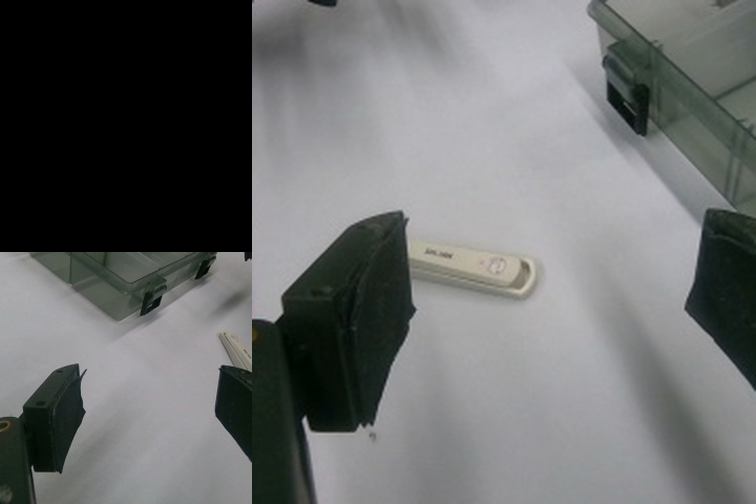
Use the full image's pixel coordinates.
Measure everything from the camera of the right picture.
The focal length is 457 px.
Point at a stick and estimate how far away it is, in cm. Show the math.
Position in the image: (481, 269)
Endpoints: (467, 286), (474, 251)
Size in the image = √((474 - 467)² + (286 - 251)²) = 36 px
Real size ≈ 1.4 cm
Depth = focal length · real size / size in the image = 457 · 1.4 / 36 = 17.8 cm
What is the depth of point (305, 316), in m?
0.070
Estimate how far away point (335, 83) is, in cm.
28.4
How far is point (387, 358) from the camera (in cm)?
8.6
